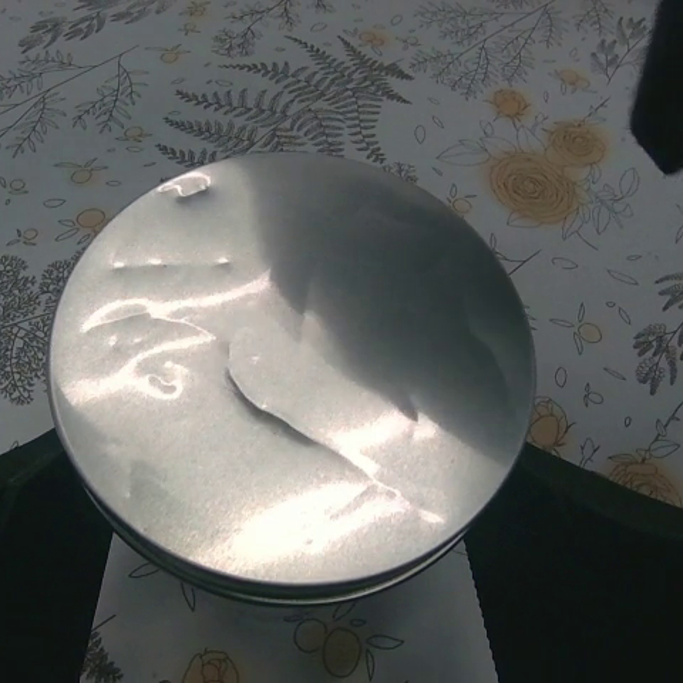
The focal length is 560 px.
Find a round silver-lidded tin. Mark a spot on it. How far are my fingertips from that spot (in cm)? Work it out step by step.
Where the fingertips would meet: at (285, 414), depth ≈ 14.9 cm
Round silver-lidded tin: at (290, 352), depth ≈ 9.2 cm
Forward = object depth - fingertip depth = 9.2 - 14.9 = -5.7 cm
Right of the fingertips ≈ 0.1 cm
Down from the fingertips ≈ -1.7 cm
Distance = sqrt(forward^2 + right^2 + down^2) = sqrt((-5.7)^2 + 0.1^2 + (-1.7)^2) = 5.9 cm
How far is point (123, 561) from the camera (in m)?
0.168
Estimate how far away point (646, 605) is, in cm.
6.3
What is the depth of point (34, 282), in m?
0.212
